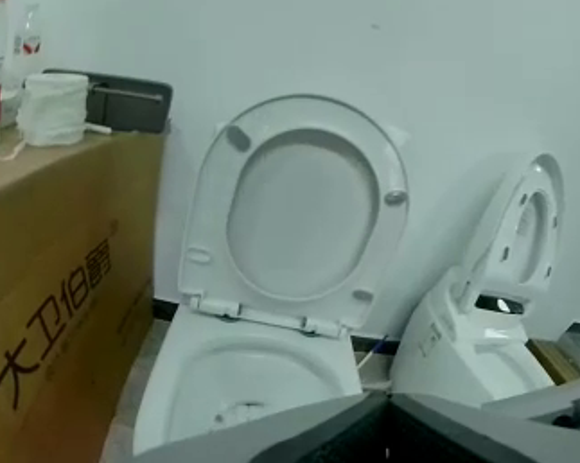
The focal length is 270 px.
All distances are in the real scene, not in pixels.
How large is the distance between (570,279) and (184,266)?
64.13 inches

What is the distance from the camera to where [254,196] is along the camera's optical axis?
1.482 feet

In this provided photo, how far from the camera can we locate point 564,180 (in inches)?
26.98

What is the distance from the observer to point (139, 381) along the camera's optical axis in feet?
2.397

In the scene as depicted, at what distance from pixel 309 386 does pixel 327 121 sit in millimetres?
499

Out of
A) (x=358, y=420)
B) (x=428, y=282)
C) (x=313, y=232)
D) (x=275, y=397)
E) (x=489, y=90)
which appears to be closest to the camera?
(x=358, y=420)

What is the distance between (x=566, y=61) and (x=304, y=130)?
3.095 feet

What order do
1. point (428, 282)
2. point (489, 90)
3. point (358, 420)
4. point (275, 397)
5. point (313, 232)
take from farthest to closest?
point (428, 282) → point (489, 90) → point (275, 397) → point (313, 232) → point (358, 420)

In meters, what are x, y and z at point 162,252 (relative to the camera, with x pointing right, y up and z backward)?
(-0.389, -0.056, -0.844)

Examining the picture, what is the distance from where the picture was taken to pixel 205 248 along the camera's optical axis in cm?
46.3

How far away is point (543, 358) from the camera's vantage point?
3.109ft

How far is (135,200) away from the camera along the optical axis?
0.635m

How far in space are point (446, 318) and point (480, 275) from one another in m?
0.168

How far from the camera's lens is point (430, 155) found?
0.699m

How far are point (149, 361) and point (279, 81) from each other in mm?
864

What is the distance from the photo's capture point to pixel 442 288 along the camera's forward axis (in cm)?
74.2

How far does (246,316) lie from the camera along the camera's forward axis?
1.713 feet

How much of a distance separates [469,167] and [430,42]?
1.264ft

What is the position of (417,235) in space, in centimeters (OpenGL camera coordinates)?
(40.4, -0.8, -80.4)

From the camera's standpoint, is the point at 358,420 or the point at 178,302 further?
the point at 178,302

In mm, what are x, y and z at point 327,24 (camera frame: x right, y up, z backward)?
(57, 499, -583)

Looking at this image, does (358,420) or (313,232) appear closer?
(358,420)

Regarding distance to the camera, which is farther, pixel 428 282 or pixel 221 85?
pixel 428 282
